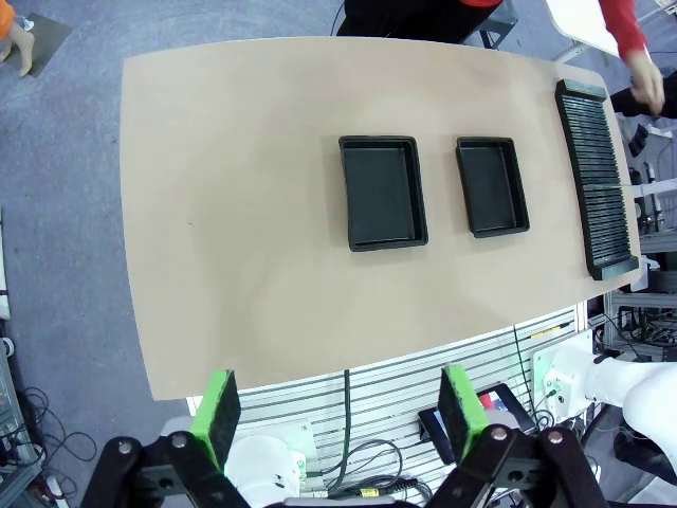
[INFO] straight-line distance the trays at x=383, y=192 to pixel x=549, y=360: 656 millimetres.
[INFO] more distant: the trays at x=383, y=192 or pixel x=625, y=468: Pixel x=625, y=468.
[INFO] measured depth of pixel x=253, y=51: 597 millimetres.
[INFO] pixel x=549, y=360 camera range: 877 millimetres.
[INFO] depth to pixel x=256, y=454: 630 millimetres.
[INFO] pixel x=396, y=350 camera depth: 645 millimetres.
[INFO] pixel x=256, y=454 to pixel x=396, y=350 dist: 324 millimetres.
